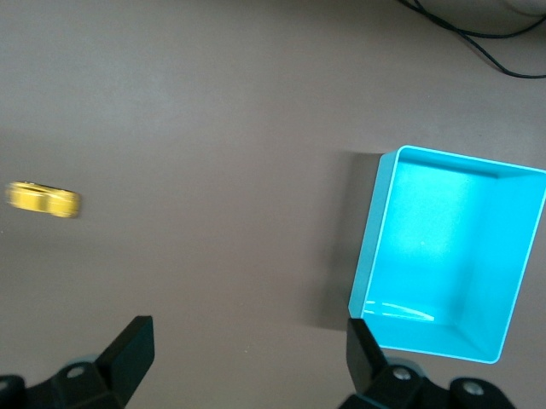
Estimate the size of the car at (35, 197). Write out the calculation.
Physical size ≈ 13.1 cm
Endpoints: (6, 191), (78, 206)
Size in the image = √((78 − 6)² + (206 − 191)²) = 74 px
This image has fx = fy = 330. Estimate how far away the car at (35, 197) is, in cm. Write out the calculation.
Depth = focal length × physical size ÷ size in the image = 330 × 13.1 ÷ 74 = 58.4 cm
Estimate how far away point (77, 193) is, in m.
0.59
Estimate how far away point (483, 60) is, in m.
0.57
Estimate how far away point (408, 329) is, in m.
0.59
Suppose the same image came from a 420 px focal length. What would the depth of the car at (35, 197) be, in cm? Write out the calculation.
Depth = focal length × physical size ÷ size in the image = 420 × 13.1 ÷ 74 = 74.4 cm
